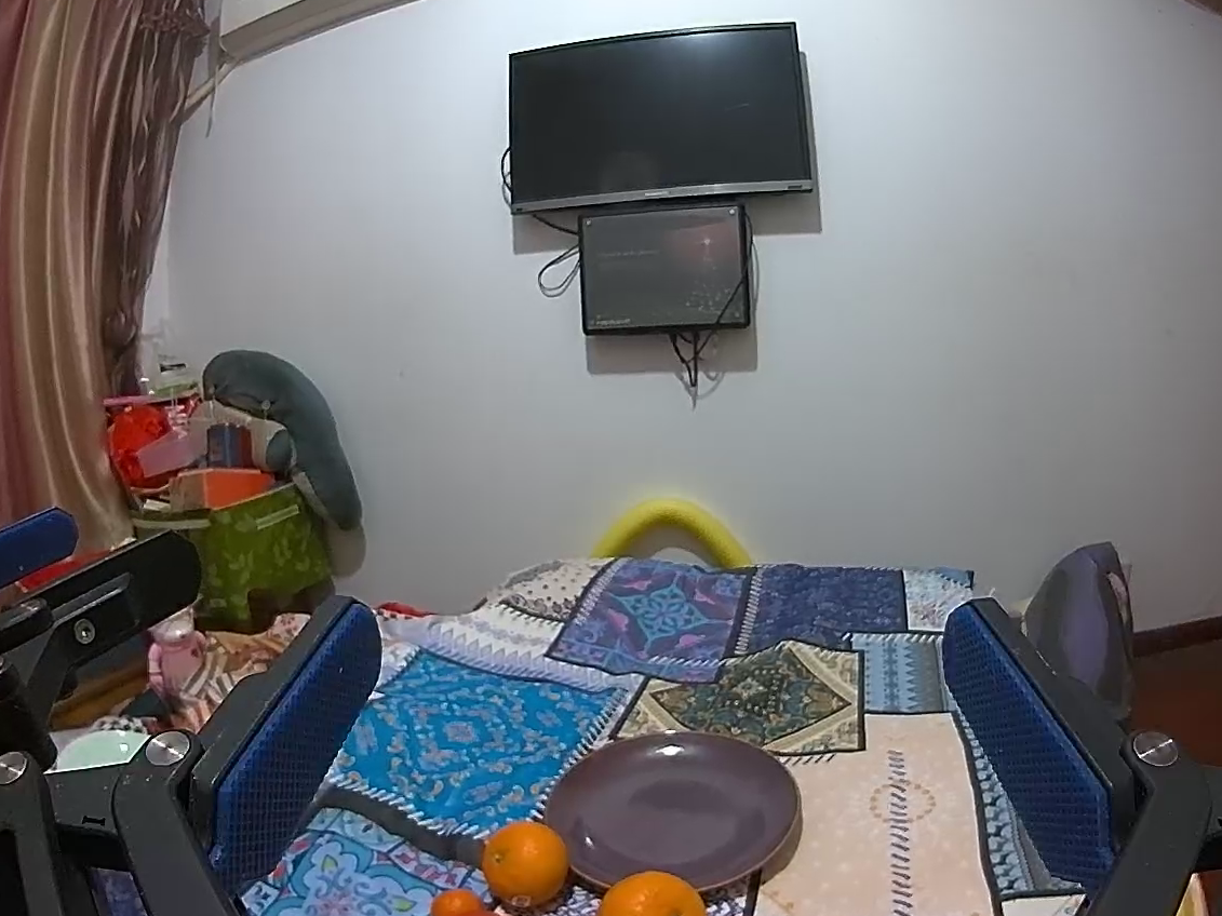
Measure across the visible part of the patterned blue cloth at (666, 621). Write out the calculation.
Actual size ≈ 19.7 cm
Opposite edges: (578, 606), (734, 633)
Apparent size = √((734 − 578)² + (633 − 606)²) = 158 px
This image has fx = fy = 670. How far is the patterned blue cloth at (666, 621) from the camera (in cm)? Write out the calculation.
Depth = focal length × actual size ÷ apparent size = 670 × 19.7 ÷ 158 = 83.5 cm
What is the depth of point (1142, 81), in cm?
130.0
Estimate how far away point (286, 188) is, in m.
1.715
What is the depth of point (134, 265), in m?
1.620
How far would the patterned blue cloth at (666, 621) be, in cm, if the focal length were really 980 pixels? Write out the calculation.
Depth = focal length × actual size ÷ apparent size = 980 × 19.7 ÷ 158 = 122.2 cm
